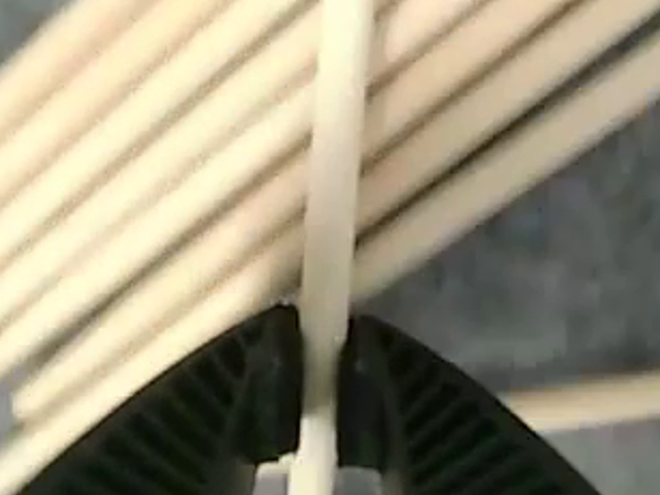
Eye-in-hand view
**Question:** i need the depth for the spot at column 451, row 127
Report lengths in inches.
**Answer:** 4.9 inches.

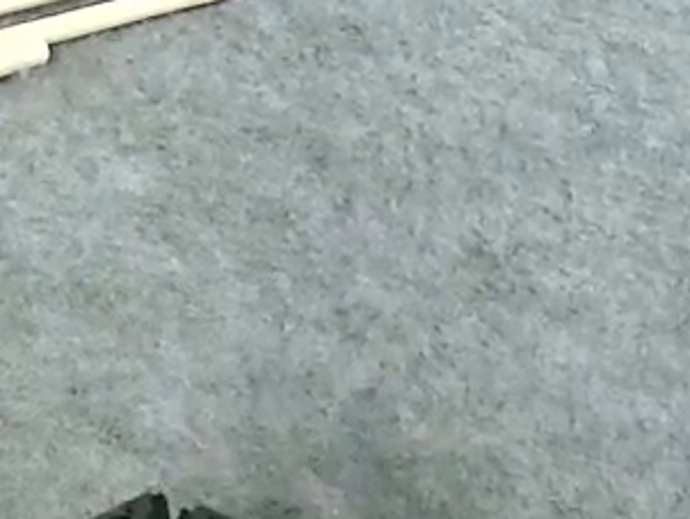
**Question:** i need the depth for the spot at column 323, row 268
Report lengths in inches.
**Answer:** 8.6 inches.

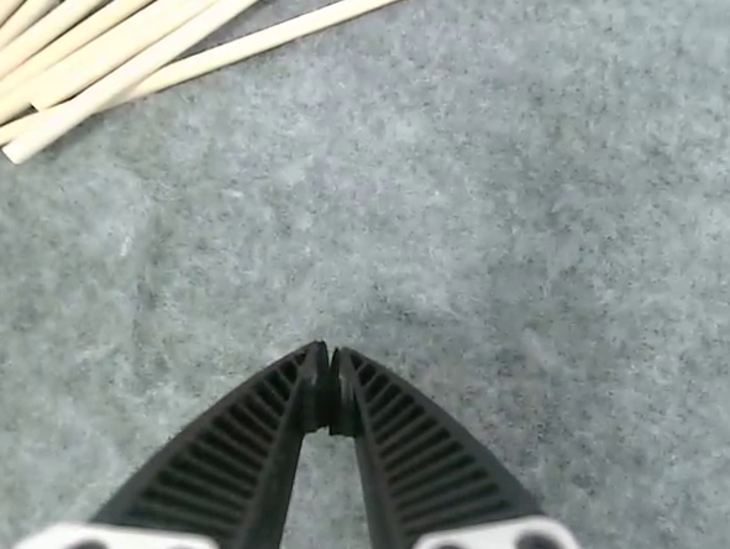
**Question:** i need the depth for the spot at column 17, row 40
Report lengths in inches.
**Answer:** 6.6 inches.

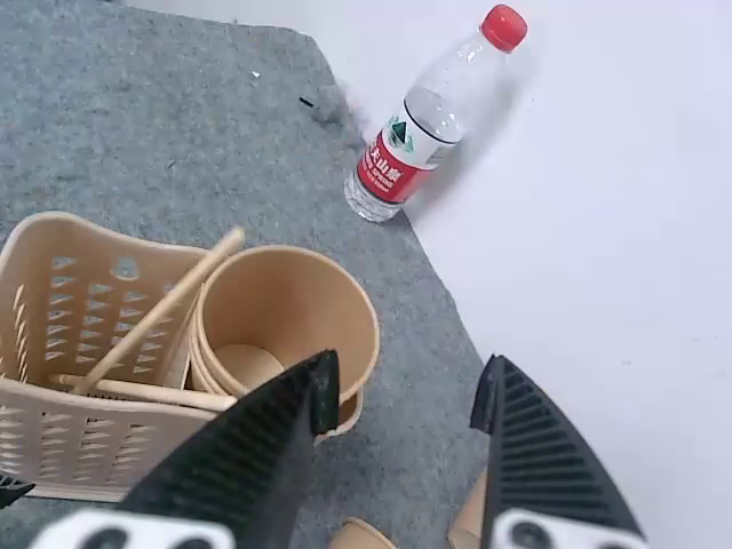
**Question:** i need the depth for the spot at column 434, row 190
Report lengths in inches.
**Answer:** 21.9 inches.

